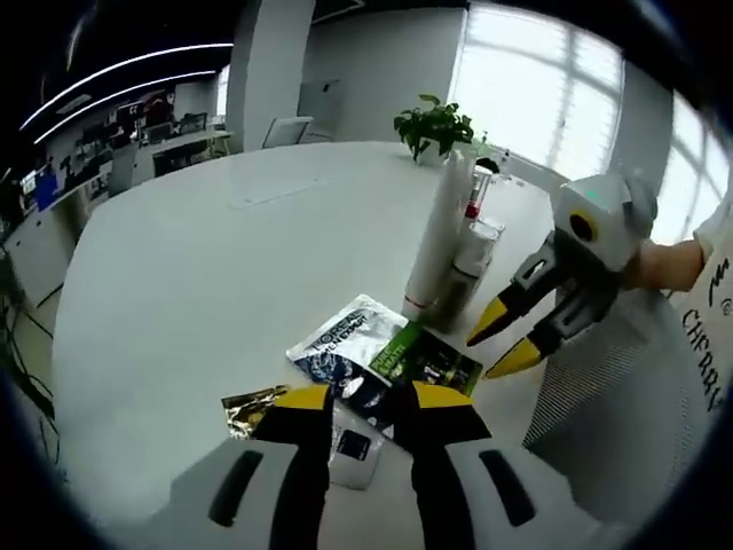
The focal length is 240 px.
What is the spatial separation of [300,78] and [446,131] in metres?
2.501

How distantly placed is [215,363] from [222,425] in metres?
0.062

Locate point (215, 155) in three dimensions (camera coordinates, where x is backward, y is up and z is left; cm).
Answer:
(-223.2, 144.4, 189.4)

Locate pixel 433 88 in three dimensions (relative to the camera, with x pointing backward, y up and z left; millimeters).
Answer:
(-1972, 1982, -658)

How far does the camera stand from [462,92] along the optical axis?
6.078ft

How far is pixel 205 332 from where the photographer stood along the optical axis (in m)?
0.202

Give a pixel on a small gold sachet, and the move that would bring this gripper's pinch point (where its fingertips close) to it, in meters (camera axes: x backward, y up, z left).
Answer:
(250, 408), offset (-0.033, -0.059, 0.096)

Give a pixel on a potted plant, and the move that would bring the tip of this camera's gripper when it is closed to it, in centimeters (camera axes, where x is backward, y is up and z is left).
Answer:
[433, 124], offset (-71.1, 66.5, -25.5)

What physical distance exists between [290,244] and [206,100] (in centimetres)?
508.1

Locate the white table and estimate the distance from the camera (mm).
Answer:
(206, 264), 283 mm

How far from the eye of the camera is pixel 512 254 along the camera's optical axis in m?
0.433

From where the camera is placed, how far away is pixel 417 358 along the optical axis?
8.68 inches

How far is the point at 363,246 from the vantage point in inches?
14.42

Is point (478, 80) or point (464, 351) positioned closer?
point (464, 351)

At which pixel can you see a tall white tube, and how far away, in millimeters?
(439, 238), 189 millimeters

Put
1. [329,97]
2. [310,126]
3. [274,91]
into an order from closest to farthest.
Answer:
1. [274,91]
2. [329,97]
3. [310,126]

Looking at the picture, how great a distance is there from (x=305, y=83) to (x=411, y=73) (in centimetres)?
169.6

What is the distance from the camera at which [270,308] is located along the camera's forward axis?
0.807ft

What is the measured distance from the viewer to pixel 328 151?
37.18 inches

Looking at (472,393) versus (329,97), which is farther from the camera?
(329,97)

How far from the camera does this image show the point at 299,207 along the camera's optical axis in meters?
0.451

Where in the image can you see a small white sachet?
[353,449]
